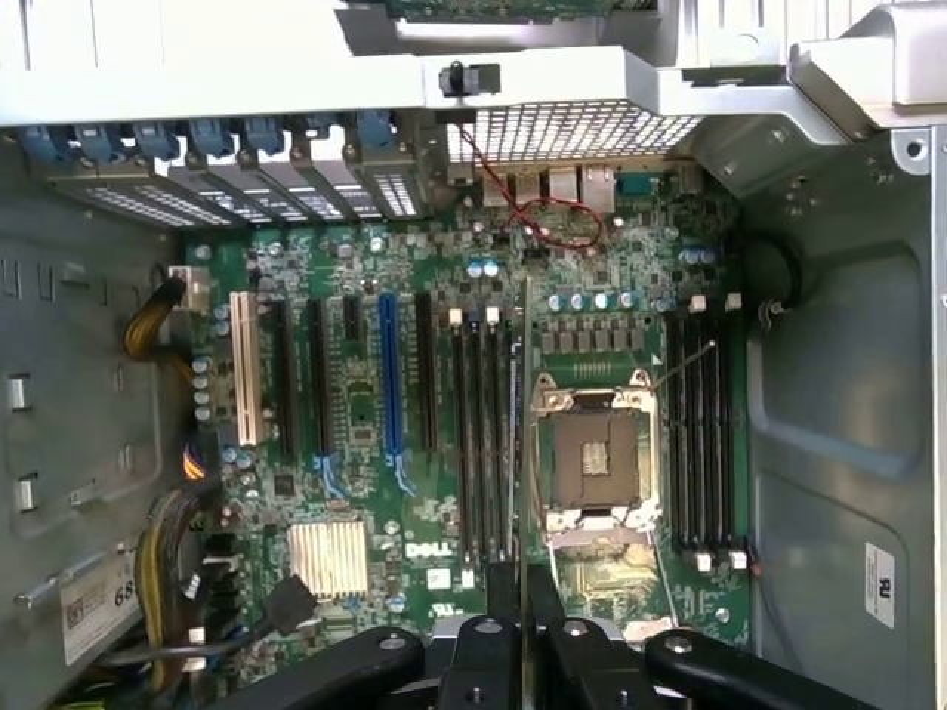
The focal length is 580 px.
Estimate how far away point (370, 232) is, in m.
0.337
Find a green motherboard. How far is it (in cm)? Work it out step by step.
Location: (370, 488)
Opposite edges: (217, 445), (673, 409)
Apparent span = sqrt((673 - 217)^2 + (445 - 409)^2) = 457 px
Physical span: about 26.9 cm
Distance = focal length * physical span / apparent span = 580 * 26.9 / 457 = 34.1 cm
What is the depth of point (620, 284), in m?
0.341
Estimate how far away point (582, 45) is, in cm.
35.0
